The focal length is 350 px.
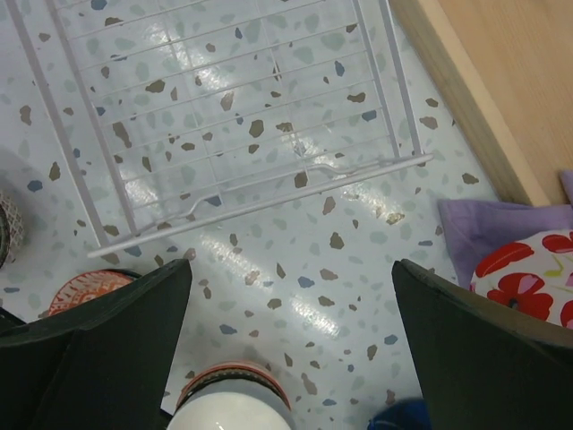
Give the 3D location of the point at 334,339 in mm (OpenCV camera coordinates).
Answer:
(47, 136, 403)

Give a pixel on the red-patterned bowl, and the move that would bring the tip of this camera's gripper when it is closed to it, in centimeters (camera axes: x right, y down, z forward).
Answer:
(85, 287), offset (-18.8, 4.3, 16.9)

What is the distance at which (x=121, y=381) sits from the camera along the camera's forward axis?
0.294 feet

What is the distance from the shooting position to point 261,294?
392 millimetres

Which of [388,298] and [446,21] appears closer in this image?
[446,21]

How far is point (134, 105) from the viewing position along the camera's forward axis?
36.1 centimetres

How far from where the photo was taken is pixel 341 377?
409 mm

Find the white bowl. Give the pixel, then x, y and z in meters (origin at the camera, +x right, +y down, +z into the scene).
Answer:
(233,403), at (-0.050, 0.152, 0.291)

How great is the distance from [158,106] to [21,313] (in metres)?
0.273

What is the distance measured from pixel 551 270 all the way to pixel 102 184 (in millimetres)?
427

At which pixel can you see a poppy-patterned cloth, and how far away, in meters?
[528,269], 0.292 meters

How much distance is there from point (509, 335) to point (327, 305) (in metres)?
0.337

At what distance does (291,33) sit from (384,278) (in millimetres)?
279

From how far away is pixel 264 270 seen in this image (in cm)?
38.9

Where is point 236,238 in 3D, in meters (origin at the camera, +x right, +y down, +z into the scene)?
(-0.062, 0.020, 0.383)

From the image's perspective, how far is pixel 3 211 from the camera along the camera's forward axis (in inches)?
12.15

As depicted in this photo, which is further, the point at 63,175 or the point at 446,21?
the point at 63,175

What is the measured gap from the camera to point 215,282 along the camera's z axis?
38.8 centimetres

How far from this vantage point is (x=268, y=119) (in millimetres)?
368

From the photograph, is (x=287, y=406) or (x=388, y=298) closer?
(x=287, y=406)
